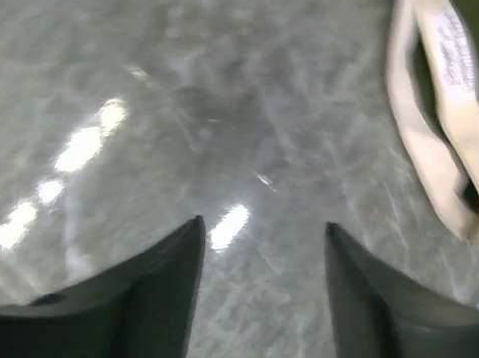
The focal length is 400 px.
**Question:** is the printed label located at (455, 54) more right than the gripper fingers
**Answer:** yes

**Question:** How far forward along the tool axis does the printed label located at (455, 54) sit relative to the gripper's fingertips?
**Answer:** Around 14.6 cm forward.

